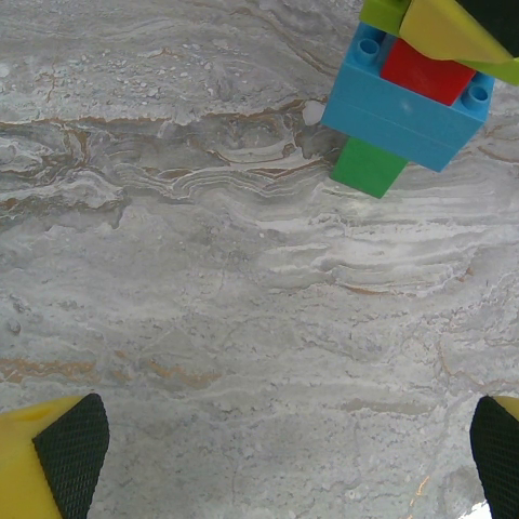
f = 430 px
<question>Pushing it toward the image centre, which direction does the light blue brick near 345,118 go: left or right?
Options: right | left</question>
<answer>left</answer>
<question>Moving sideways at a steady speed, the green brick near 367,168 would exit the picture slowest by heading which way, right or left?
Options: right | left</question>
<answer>left</answer>
